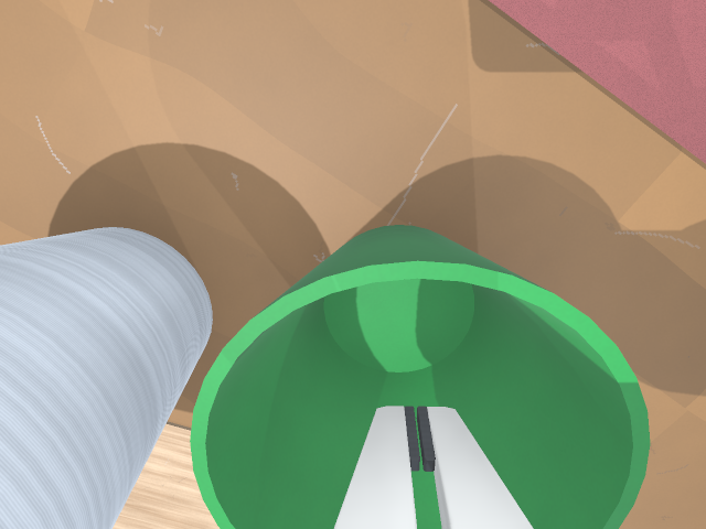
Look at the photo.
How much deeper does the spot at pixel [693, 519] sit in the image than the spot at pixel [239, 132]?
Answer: About 43 mm
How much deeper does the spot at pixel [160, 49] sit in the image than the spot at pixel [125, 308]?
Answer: About 21 mm
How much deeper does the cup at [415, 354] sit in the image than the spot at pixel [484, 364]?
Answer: About 20 mm
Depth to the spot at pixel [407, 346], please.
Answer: About 151 mm
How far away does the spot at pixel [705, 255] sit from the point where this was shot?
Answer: About 136 mm
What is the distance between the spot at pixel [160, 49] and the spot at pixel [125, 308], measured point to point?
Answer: About 81 mm
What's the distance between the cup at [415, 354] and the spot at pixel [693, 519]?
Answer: About 156 mm
